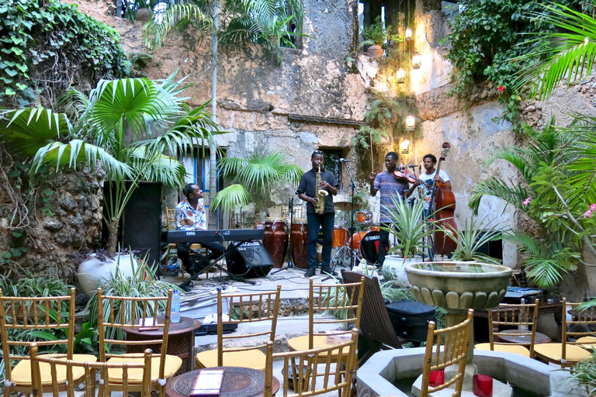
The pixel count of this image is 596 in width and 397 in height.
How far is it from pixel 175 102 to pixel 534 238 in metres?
4.15

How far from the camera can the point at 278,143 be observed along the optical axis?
7.80 metres

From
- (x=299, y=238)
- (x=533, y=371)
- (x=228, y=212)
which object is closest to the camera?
(x=533, y=371)

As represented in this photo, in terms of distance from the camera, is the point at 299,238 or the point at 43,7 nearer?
the point at 43,7

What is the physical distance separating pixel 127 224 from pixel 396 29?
261 inches

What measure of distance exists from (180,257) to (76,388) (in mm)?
2275

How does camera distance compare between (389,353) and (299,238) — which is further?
(299,238)

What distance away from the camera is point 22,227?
11.7 feet

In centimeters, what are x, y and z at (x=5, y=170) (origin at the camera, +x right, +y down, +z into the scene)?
(-233, -22, 350)

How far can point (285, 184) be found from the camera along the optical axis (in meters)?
7.66

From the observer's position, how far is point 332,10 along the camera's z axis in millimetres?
8336

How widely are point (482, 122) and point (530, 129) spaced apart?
63.8 inches

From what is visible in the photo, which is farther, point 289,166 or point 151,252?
point 289,166

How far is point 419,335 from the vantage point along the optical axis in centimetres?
321

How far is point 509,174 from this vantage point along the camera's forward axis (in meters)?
6.08

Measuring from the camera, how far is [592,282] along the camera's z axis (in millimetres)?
4926

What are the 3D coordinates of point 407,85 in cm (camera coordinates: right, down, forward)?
(211, -217, 845)

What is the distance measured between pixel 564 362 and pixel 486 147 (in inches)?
179

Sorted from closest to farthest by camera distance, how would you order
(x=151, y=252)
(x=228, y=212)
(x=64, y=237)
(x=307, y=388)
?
1. (x=307, y=388)
2. (x=64, y=237)
3. (x=151, y=252)
4. (x=228, y=212)

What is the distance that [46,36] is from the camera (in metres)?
3.86

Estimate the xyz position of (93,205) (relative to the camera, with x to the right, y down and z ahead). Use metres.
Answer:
(-1.98, 0.07, 4.27)

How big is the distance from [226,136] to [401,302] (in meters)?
4.83

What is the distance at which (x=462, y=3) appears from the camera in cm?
636
